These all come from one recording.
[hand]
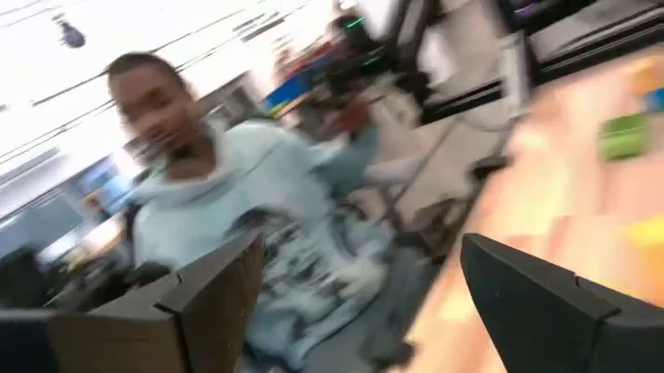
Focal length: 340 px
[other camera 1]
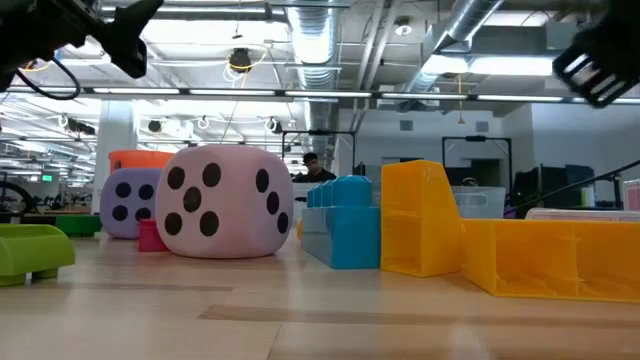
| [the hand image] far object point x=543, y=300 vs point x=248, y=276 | Point x=248, y=276. |
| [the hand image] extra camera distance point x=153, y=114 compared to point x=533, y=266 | 0.446 meters. |
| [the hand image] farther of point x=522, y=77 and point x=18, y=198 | Point x=18, y=198. |
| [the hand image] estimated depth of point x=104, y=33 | 2.424 meters. |
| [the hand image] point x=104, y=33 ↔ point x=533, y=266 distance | 3.110 meters. |
